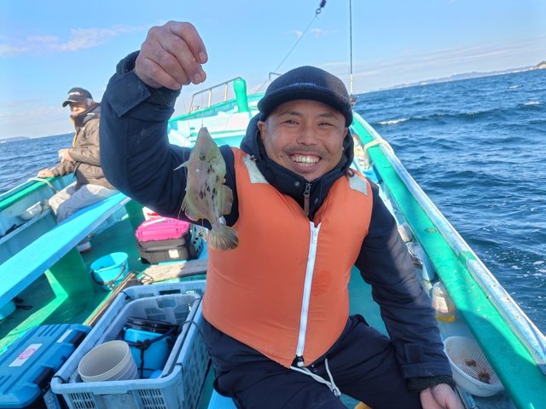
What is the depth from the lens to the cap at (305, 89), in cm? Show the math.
Edge pixels: (258, 102), (352, 110)
Physical span across the line of sight: about 20.5 cm
Apparent span = sqrt((352 - 258)^2 + (110 - 102)^2) = 94 px
Focal length: about 360 px
Depth = focal length * physical span / apparent span = 360 * 20.5 / 94 = 78.5 cm
